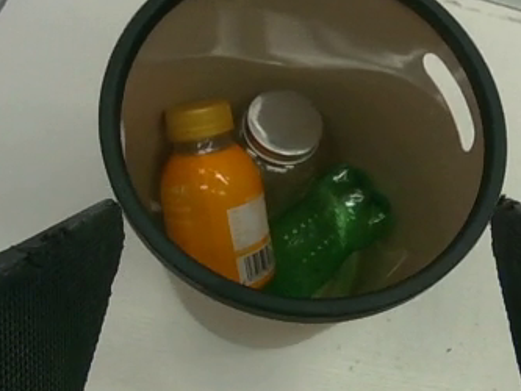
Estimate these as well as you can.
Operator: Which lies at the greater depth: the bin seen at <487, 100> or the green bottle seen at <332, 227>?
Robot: The green bottle.
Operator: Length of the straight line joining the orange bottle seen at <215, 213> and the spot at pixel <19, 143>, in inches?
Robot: 10.0 inches.
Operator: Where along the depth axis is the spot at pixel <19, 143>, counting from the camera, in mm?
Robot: 536 millimetres.
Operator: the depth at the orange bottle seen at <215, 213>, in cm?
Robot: 36.0 centimetres.
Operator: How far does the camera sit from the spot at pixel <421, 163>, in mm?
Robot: 355 millimetres.
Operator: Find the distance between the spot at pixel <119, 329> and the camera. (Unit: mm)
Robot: 487 millimetres.
